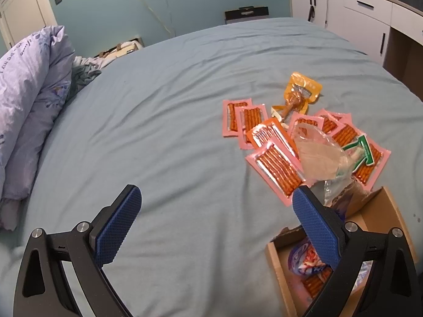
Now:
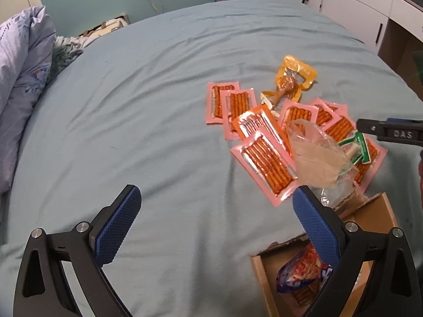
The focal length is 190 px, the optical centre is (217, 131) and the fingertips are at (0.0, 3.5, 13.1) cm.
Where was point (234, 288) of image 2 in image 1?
[249, 282]
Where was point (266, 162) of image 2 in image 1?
[277, 168]
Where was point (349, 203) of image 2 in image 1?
[351, 193]
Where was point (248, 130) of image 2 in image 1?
[260, 140]
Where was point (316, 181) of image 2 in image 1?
[318, 174]
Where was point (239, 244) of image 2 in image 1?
[254, 241]
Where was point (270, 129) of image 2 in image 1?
[281, 138]
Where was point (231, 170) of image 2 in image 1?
[246, 175]
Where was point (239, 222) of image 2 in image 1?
[253, 221]
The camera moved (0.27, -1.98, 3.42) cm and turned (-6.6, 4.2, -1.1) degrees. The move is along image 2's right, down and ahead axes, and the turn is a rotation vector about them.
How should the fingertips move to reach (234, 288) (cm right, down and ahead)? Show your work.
Same point in image 1: (249, 282)
Lens distortion: too large to triangulate
Depth: about 17.5 cm
Right of the camera: about 2.0 cm
Down from the camera: about 19.5 cm
From the fingertips = (right, down, depth) - fingertips = (2.0, 19.5, 17.5) - (0.0, 3.5, 13.1) = (2.0, 16.0, 4.4) cm
Between the fingers? no
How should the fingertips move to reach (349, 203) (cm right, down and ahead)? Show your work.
Same point in image 1: (351, 193)
Lens distortion: large, but it has little effect on this depth
Corrected for the turn = (351, 193) rotated by (6.6, -4.2, 1.1) degrees = (327, 170)
Shift in y = 170 - 203 = -33 px
Pixels from centre = 170 - 131 = 39 px
Depth = (focal length * move down - pixels from centre * move ahead) / shift = (190 * (-1.98) - 39 * 3.42) / (-33) = (-376.2 - 133.38) / (-33) = -509.58 / (-33) = 15.4 cm
Right of the camera: about 14.0 cm
Down from the camera: about 7.7 cm
From the fingertips = (right, down, depth) - fingertips = (14.0, 7.7, 15.4) - (0.0, 3.5, 13.1) = (14.0, 4.2, 2.3) cm
Between the fingers? no
